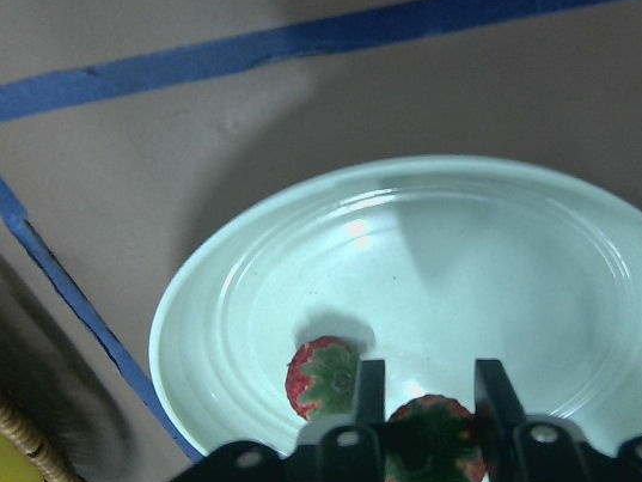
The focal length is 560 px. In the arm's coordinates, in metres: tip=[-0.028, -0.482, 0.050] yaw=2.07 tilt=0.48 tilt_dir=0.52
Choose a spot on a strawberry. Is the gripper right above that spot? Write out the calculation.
Strawberry: at (434, 462)
Where the gripper would land: (432, 390)
Offset right in the image: about 0.000 m
Offset up in the image: about -0.002 m
Image right, in the arm's axes = (cos(yaw), sin(yaw)) = (cos(2.07), sin(2.07)) = (-0.479, 0.878)
Image up, in the arm's axes = (-sin(yaw), cos(yaw)) = (-0.878, -0.479)
Move = offset right * image right + offset up * image up = 0.000 * (-0.479, 0.878) + (-0.002) * (-0.878, -0.479) = (0.002, 0.001) m
Target = tip + move = (-0.028, -0.482) + (0.002, 0.001) = (-0.026, -0.481) m
Length of the move = sqrt(0.002^2 + 0.001^2) = 0.002 m
Lined up (within 0.02 m)? 0.002 < 0.02, so yes
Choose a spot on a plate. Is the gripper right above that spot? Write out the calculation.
Plate: at (442, 262)
Where the gripper would land: (432, 390)
Offset right in the image: about 0.007 m
Offset up in the image: about 0.008 m
Image right, in the arm's axes = (cos(yaw), sin(yaw)) = (cos(2.07), sin(2.07)) = (-0.479, 0.878)
Image up, in the arm's axes = (-sin(yaw), cos(yaw)) = (-0.878, -0.479)
Move = offset right * image right + offset up * image up = 0.007 * (-0.479, 0.878) + 0.008 * (-0.878, -0.479) = (-0.010, 0.002) m
Target = tip + move = (-0.028, -0.482) + (-0.010, 0.002) = (-0.038, -0.480) m
Length of the move = sqrt((-0.010)^2 + 0.002^2) = 0.010 m
Lined up (within 0.02 m)? 0.010 < 0.02, so yes
